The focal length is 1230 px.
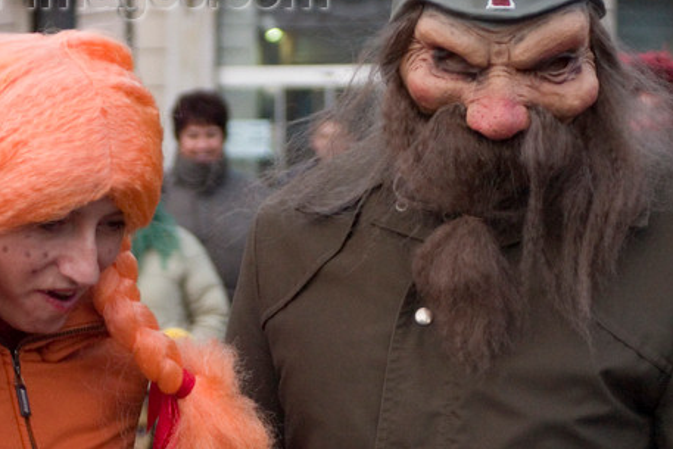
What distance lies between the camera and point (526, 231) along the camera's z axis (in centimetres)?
191

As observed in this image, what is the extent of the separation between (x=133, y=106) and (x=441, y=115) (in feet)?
1.58

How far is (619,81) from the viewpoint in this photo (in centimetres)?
201

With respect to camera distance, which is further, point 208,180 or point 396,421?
point 208,180

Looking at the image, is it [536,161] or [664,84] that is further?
[664,84]

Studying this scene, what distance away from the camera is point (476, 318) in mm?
1880

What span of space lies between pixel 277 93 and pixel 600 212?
12576 mm

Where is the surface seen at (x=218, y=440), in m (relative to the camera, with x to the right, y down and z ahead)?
(-0.19, 0.35, 2.02)

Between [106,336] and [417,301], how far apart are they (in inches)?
21.2

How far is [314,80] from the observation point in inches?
561

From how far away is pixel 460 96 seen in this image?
193cm

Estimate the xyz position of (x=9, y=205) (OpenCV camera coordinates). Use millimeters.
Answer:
(-471, -27, 1754)

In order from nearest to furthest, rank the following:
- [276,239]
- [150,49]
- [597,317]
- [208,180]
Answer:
[597,317], [276,239], [208,180], [150,49]

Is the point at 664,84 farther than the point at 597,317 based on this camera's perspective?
Yes

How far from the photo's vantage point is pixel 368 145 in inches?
87.6

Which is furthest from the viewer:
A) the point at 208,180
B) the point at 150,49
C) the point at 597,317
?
the point at 150,49

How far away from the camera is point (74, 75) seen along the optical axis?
1842mm

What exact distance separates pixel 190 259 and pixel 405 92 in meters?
2.44

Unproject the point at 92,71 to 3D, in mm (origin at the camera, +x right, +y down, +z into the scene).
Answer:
(-377, -236, 1874)

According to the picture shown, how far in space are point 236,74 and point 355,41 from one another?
11.9 metres

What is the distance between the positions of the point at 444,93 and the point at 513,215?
0.72 ft

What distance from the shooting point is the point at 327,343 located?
6.63 ft

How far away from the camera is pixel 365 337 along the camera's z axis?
1.99m
